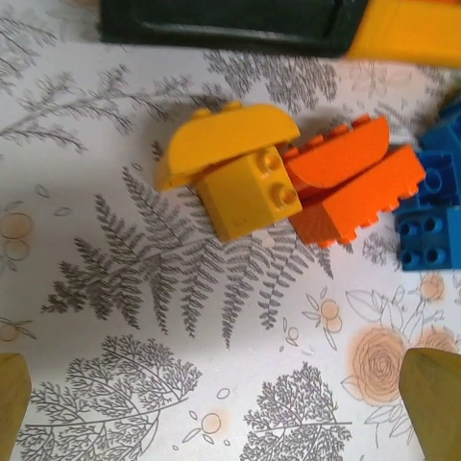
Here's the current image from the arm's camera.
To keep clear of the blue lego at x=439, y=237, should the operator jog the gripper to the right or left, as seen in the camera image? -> Left.
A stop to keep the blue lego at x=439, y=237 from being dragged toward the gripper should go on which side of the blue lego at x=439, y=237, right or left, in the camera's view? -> Left.
